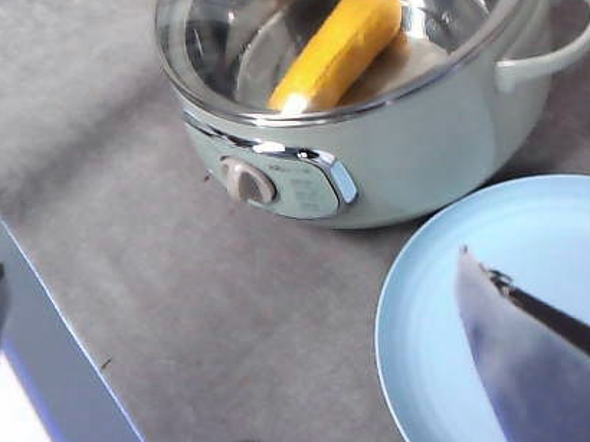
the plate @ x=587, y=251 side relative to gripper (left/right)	right
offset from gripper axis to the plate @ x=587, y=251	right 20.2cm, then down 11.6cm
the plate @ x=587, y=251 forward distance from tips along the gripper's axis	21.5cm
